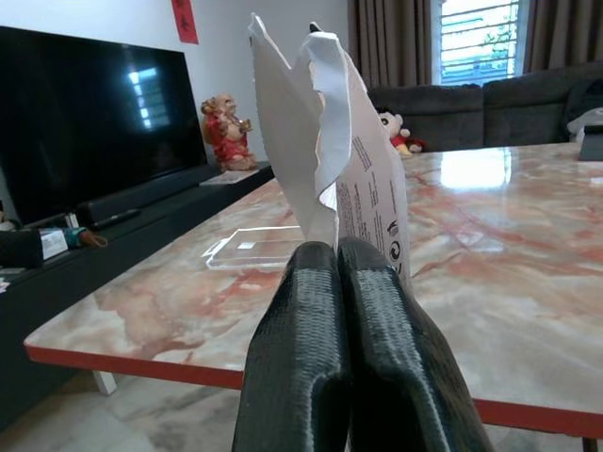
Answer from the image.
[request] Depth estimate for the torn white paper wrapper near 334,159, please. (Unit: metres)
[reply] 0.109
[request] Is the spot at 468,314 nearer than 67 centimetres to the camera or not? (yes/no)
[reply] yes
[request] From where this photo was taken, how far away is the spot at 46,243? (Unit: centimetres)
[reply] 105.5
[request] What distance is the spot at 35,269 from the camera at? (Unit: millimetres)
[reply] 993
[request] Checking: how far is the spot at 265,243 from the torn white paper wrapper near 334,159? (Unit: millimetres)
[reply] 409
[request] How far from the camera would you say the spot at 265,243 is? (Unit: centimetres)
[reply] 51.1
